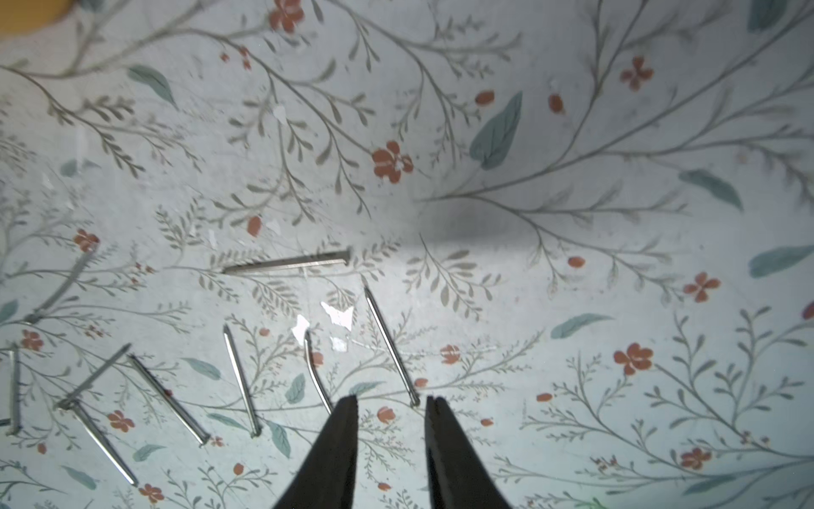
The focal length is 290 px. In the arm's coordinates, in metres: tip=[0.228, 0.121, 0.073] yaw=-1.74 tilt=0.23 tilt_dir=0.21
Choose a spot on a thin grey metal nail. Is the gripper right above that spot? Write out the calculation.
Thin grey metal nail: at (369, 295)
Where the gripper would land: (407, 312)
Error right in the picture ≈ -0.022 m
Error up in the picture ≈ 0.009 m
Picture right, in the arm's axes = (cos(yaw), sin(yaw)) = (cos(-1.74), sin(-1.74)) = (-0.168, -0.986)
Picture up, in the arm's axes = (-sin(yaw), cos(yaw)) = (0.986, -0.168)
Move = error right × picture right + error up × picture up = -0.022 × (-0.168, -0.986) + 0.009 × (0.986, -0.168) = (0.013, 0.020) m
New position = tip + move = (0.228, 0.121) + (0.013, 0.020) = (0.241, 0.141) m
Distance to move = √(0.013² + 0.020²) = 0.024 m
Lined up (within 0.02 m)? 0.024 ≥ 0.02, so no
